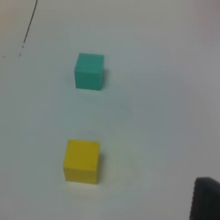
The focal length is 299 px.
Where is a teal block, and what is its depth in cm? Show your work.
Location: (89, 71)
Edge pixels: (87, 89), (90, 53)
Size in pixels = √((90 - 87)² + (89 - 53)²) = 36 px
Physical size ≈ 4.9 cm
Depth = focal length × physical size / size in pixels = 299 × 4.9 / 36 = 40.7 cm
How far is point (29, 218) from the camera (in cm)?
32.2
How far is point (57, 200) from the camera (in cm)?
33.3
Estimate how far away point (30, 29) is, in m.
0.534
